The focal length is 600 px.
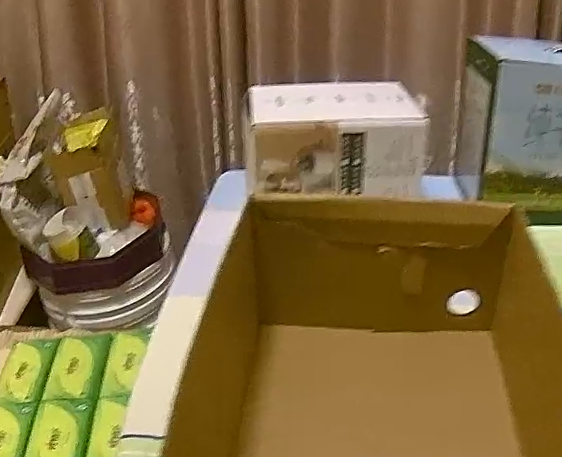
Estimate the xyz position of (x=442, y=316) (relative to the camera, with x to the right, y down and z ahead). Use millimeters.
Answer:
(138, 74, 497)

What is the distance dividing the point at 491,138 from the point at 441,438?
0.349m

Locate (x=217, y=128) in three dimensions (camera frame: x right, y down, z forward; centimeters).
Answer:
(-17.9, -27.9, 165.0)

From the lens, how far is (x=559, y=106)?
23.34 inches

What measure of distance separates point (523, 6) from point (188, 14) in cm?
85.7

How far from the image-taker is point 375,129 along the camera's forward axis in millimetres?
606

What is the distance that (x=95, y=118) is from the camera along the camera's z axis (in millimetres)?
1157

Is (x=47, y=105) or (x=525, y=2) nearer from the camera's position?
(x=47, y=105)

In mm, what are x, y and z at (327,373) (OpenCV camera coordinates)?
(36, 115, 469)

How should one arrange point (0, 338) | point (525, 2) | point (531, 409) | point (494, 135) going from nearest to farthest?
1. point (531, 409)
2. point (494, 135)
3. point (0, 338)
4. point (525, 2)

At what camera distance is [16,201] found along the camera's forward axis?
104.3 centimetres

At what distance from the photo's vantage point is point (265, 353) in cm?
49.4

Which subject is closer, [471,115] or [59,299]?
[471,115]

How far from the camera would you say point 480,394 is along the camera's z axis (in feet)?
1.434

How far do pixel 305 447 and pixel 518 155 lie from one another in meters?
0.407

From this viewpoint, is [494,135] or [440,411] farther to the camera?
[494,135]

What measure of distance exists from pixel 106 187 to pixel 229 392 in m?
0.788

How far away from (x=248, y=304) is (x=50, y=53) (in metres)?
1.366

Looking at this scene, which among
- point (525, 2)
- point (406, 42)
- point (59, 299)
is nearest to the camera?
point (59, 299)

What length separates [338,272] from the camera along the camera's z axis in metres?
0.489

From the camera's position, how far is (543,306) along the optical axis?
362 mm

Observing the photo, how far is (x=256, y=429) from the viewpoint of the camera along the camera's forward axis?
0.422 meters

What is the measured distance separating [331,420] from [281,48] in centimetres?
127.9
